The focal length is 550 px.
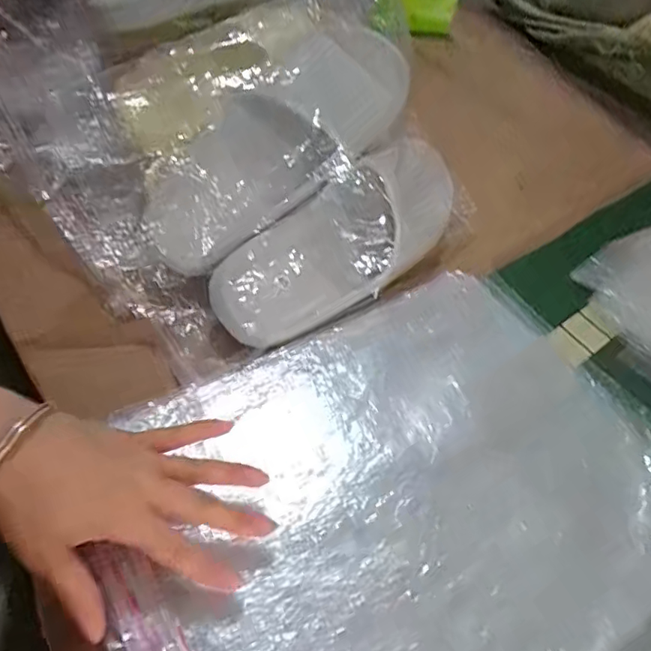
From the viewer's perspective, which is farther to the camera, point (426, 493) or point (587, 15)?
point (587, 15)

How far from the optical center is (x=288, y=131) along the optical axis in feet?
1.518

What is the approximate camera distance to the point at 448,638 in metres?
0.333

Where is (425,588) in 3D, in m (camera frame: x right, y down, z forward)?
(0.063, 0.167, 0.349)

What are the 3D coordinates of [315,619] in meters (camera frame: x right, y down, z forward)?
(-0.006, 0.176, 0.329)

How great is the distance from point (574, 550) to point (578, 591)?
27 mm

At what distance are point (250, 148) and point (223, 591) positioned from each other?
35.6 cm

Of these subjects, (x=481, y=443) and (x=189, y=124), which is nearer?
(x=481, y=443)

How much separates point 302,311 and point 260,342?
48 millimetres

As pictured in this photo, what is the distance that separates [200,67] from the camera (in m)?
0.439

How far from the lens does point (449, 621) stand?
0.340 meters

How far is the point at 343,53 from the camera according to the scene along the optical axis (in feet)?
1.457

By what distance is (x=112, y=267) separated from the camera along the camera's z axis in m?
0.439

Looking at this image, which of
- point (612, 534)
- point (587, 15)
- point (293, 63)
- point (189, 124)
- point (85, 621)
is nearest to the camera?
point (85, 621)

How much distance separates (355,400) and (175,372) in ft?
0.468

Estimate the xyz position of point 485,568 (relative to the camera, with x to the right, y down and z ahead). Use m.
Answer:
(0.106, 0.161, 0.364)

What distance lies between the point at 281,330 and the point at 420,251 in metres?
0.181

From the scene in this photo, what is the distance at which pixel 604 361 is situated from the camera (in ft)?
1.660

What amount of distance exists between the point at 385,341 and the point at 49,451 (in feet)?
0.878

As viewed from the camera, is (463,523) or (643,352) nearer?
(463,523)

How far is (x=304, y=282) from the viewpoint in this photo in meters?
0.475

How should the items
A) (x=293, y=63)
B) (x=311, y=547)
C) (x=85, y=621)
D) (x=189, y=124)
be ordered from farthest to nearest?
(x=189, y=124) → (x=293, y=63) → (x=311, y=547) → (x=85, y=621)

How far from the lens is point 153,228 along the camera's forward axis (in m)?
0.431
